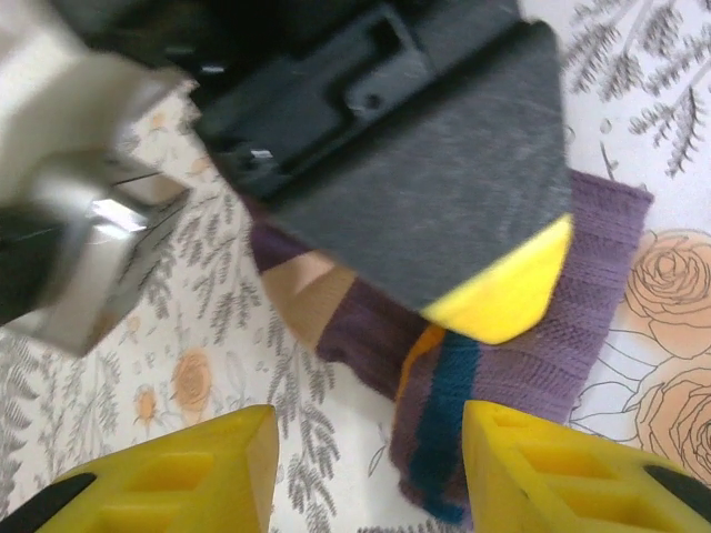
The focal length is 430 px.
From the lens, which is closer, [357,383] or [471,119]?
[471,119]

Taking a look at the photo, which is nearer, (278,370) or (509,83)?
(509,83)

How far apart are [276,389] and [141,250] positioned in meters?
0.10

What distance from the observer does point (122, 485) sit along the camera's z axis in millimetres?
61

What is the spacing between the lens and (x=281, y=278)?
6.41 inches

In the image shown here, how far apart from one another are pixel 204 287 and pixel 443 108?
7.05 inches

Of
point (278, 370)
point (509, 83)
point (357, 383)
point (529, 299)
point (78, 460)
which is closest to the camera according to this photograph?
point (509, 83)

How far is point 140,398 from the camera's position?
0.761 feet

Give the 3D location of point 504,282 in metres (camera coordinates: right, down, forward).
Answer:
(0.029, 0.003, 0.087)

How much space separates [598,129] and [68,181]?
143 millimetres

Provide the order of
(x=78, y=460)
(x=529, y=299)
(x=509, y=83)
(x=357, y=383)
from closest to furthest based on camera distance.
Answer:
1. (x=509, y=83)
2. (x=529, y=299)
3. (x=357, y=383)
4. (x=78, y=460)

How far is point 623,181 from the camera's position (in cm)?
12.7

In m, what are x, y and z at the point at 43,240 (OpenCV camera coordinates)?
(-0.059, -0.005, 0.079)

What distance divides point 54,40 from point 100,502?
6.9cm

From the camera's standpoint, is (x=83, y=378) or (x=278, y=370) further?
(x=83, y=378)

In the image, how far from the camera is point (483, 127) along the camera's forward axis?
76mm

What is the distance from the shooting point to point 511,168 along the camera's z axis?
0.257 feet

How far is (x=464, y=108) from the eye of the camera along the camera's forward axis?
0.07 metres

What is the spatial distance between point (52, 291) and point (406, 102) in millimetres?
79

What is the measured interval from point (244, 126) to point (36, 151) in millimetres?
41

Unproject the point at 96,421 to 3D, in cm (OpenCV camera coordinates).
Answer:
(-15.4, 9.0, 25.0)

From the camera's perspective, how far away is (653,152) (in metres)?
0.12

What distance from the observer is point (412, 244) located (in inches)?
3.18
